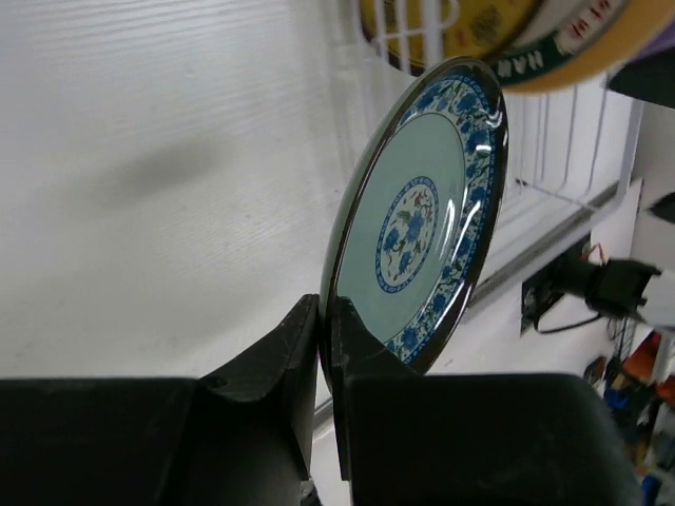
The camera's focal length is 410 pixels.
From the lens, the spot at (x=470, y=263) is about 23cm away.
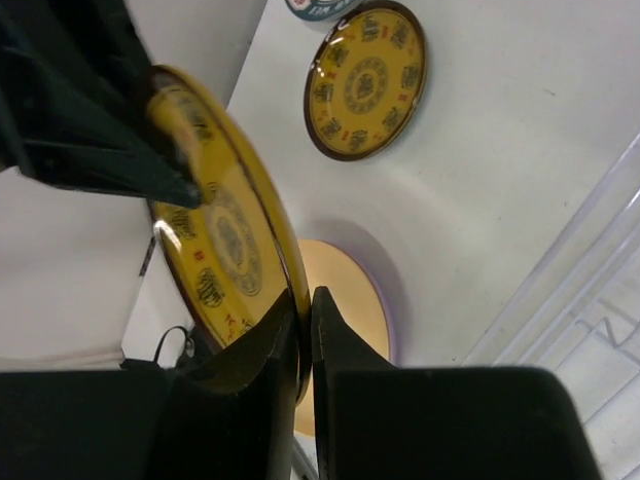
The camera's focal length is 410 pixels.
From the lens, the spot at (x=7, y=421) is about 3cm away.
